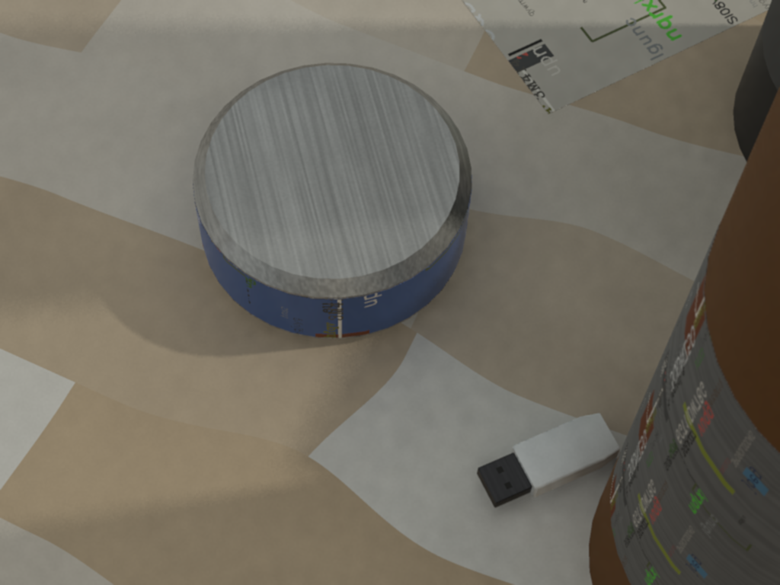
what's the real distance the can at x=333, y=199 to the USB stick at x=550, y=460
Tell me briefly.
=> Roughly 10.0 centimeters.
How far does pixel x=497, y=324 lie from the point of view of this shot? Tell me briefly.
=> Roughly 44.4 centimeters from the viewpoint.
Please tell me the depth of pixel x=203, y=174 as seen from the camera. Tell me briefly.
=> The camera is 42.7 centimeters from pixel x=203, y=174.
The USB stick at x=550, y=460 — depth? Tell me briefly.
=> Looks like 41.4 centimeters.
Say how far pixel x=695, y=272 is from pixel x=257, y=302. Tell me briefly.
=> Approximately 14.1 centimeters.
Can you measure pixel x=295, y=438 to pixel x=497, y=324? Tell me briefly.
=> Roughly 7.3 centimeters in a straight line.
